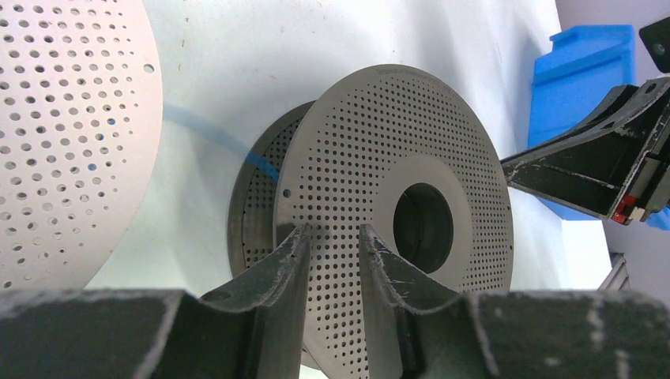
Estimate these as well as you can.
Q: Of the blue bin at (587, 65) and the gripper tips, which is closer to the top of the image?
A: The blue bin at (587, 65) is closer to the top edge than the gripper tips.
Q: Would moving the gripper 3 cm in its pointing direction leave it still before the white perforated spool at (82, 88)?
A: No.
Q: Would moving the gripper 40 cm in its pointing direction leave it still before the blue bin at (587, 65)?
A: No.
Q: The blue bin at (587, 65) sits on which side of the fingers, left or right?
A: My answer: right.
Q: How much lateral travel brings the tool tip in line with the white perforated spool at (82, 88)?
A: That's 8.1 cm to the left.
